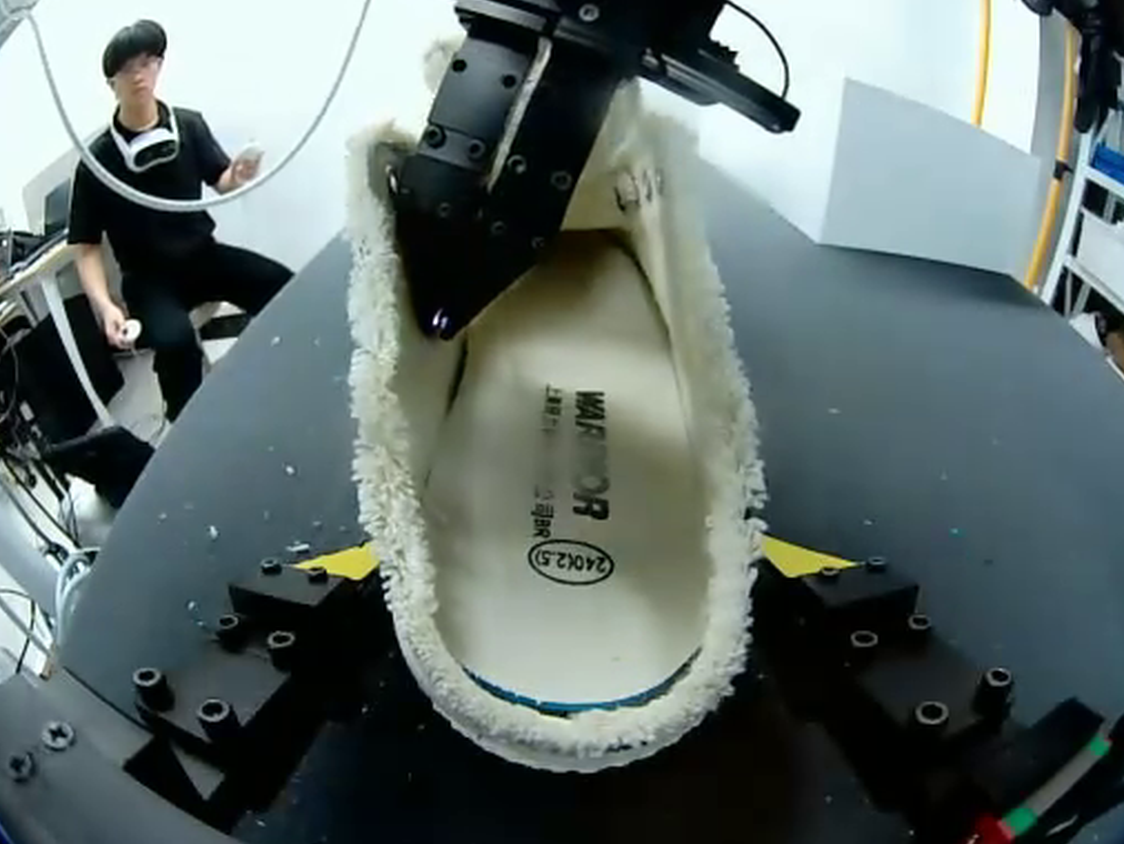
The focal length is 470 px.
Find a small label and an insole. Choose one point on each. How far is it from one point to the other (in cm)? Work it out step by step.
Small label: pixel (563, 560), depth ≈ 9.2 cm
Insole: pixel (563, 505), depth ≈ 10.7 cm
Difference in the image plane ≈ 0.8 cm
Depth difference = 10.7 - 9.2 = 1.5 cm
Distance = √(difference in the image plane² + depth difference²) = √(0.8² + 1.5²) = 1.7 cm
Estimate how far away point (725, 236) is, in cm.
33.3
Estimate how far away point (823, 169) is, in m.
0.310
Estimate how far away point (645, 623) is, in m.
0.079
